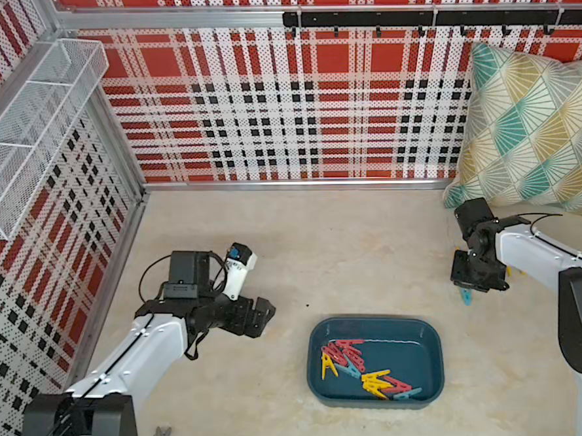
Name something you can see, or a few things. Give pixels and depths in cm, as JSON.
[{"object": "patterned green yellow pillow", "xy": [546, 134], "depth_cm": 96.4}, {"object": "pink clothespin in tray", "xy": [342, 351], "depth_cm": 93.4}, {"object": "yellow clothespin in tray", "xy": [373, 382], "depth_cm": 89.7}]
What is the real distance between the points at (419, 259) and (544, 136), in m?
0.372
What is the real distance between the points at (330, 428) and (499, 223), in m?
0.466
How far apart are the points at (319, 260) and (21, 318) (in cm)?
57.5
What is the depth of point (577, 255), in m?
0.625
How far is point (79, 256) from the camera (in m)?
1.023
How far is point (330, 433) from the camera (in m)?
0.853
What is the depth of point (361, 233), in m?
1.142
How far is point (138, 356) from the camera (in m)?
0.533
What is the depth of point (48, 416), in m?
0.435
